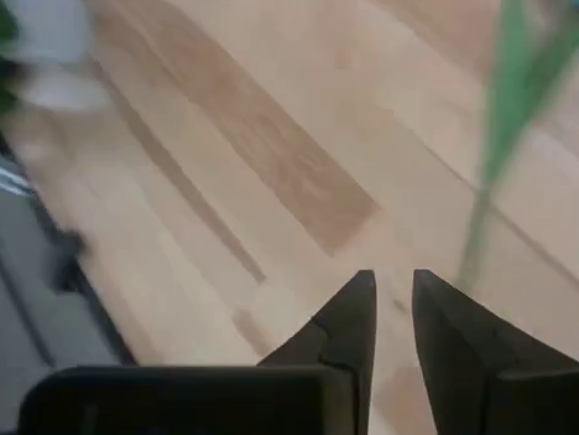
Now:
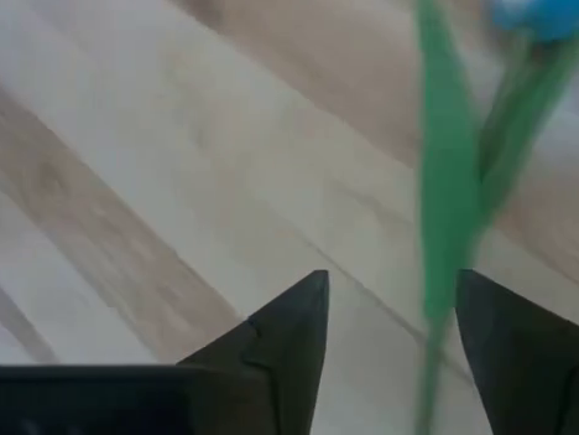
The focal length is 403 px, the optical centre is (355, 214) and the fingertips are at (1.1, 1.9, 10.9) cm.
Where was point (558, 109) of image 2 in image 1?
out of view
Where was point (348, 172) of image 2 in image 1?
[445, 91]
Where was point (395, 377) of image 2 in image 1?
[456, 219]
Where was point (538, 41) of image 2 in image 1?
[575, 2]
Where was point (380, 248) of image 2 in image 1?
[459, 138]
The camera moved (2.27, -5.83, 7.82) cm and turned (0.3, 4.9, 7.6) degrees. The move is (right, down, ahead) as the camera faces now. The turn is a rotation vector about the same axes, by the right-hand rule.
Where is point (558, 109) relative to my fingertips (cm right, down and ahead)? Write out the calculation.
Same point in image 1: out of view, so can't triangulate
Estimated depth ≈ 12.4 cm
Right of the camera = (x - centre x) × depth / focal length = (558 - 355) × 12.4 / 403 = 6.2 cm
Down from the camera = (y - centre y) × depth / focal length = (109 - 214) × 12.4 / 403 = -3.2 cm
From the fingertips = (right, down, depth) - fingertips = (6.2, -3.2, 12.4) - (1.1, 1.9, 10.9) = (5.1, -5.1, 1.5) cm
Between the fingers? no
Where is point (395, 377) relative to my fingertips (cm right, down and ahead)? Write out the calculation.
Same point in image 1: (456, 219)
Lens distortion: small
With the camera's turn undone = (456, 219) rotated by (-0.3, -4.9, -7.6) degrees = (420, 210)
Shift in y = 210 - 377 = -167 px
Pixels from centre = 210 - 214 = -4 px
Depth = (focal length × move down - pixels from centre × move ahead) / shift = (403 × (-5.83) - (-4) × 7.82) / (-167) = (-2349.49 - (-31.28)) / (-167) = -2318.21 / (-167) = 13.9 cm
Right of the camera = (x - centre x) × depth / focal length = (395 - 355) × 13.9 / 403 = 1.4 cm
Down from the camera = (y - centre y) × depth / focal length = (377 - 214) × 13.9 / 403 = 5.6 cm
From the fingertips = (right, down, depth) - fingertips = (1.4, 5.6, 13.9) - (1.1, 1.9, 10.9) = (0.3, 3.7, 3.0) cm
Between the fingers? no
